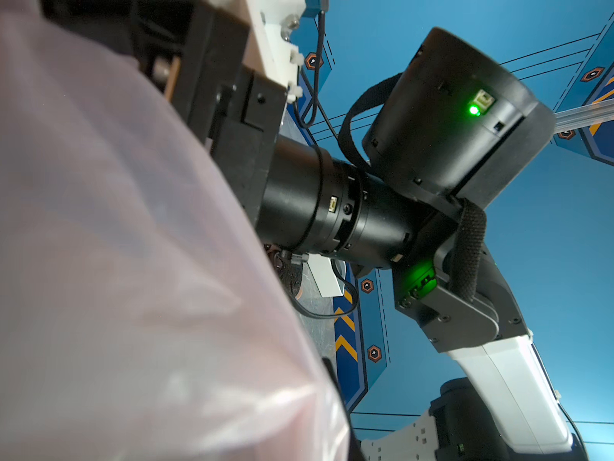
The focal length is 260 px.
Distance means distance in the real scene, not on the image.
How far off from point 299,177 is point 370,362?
2.706 feet

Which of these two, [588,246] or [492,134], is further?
[588,246]

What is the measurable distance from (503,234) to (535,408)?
2.317ft

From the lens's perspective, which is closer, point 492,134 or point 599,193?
point 492,134

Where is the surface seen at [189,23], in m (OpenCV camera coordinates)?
(-0.031, -0.051, 0.068)

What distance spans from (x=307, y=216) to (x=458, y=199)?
77 millimetres

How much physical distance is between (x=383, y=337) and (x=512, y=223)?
51.6 centimetres

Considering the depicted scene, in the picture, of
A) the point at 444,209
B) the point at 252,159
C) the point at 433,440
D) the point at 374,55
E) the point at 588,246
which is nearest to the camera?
the point at 252,159

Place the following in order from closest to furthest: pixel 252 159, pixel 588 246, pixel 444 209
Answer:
pixel 252 159 < pixel 444 209 < pixel 588 246

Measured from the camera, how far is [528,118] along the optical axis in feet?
0.332

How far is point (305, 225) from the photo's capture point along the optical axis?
132 mm

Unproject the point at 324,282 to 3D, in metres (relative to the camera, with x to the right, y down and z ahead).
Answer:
(0.048, 0.133, 0.706)

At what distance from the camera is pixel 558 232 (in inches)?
27.91

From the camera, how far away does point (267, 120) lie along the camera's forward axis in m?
0.094

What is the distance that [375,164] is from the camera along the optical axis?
13.1 cm

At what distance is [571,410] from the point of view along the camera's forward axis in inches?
23.67

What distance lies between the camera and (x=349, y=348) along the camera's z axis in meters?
0.842

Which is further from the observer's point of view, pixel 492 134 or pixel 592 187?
pixel 592 187

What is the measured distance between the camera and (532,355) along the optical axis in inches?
7.31

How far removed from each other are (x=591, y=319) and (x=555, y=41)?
648 mm

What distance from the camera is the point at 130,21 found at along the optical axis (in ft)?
0.217

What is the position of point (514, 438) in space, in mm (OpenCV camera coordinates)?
(193, 179, 232)

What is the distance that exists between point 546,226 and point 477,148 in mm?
884
